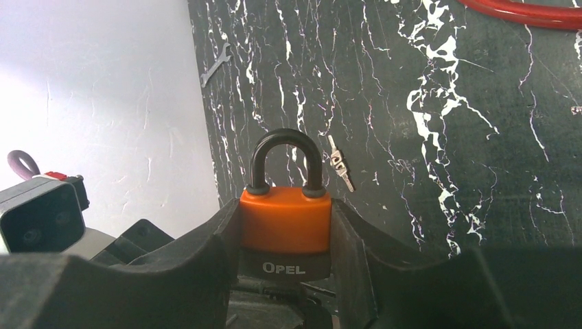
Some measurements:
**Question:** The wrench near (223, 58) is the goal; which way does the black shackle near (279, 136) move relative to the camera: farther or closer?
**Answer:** farther

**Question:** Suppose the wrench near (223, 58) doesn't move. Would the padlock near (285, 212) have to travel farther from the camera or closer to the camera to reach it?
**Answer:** farther

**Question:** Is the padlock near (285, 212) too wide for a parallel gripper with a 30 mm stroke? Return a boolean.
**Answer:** true

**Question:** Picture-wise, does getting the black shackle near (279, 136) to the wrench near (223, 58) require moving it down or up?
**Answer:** up

